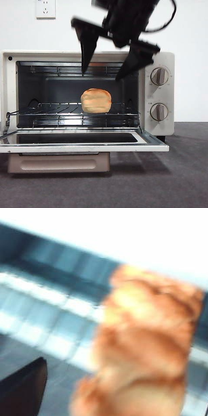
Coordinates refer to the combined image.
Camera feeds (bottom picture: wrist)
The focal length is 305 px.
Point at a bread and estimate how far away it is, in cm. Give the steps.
Position in the image: (143, 356)
Endpoints: (91, 347), (186, 378)
Size in pixels = √((186 - 91)² + (378 - 347)²) = 100 px
True size ≈ 5.0 cm
Depth = focal length · true size / size in pixels = 305 · 5.0 / 100 = 15.2 cm
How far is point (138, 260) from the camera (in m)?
0.13
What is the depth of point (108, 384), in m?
0.14
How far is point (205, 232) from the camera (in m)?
0.10
